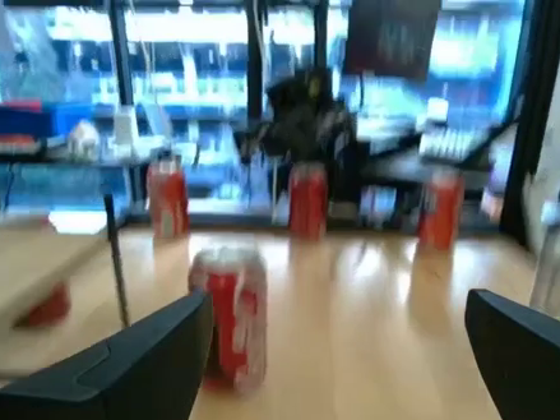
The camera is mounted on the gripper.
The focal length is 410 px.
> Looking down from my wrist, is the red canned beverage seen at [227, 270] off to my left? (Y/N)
Y
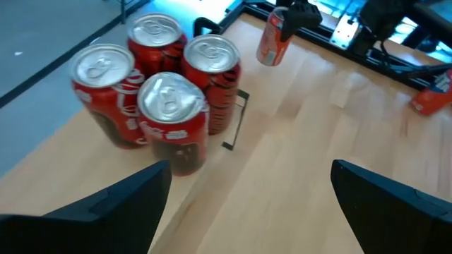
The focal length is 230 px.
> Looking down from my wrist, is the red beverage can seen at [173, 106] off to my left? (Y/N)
Y
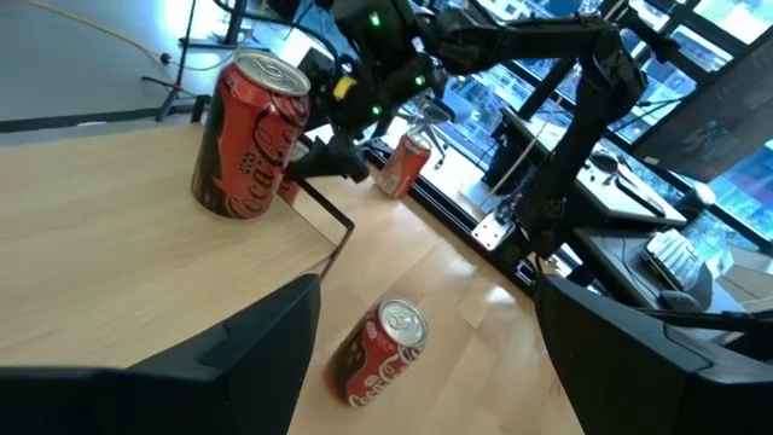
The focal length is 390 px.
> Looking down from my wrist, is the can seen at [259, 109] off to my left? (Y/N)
Y
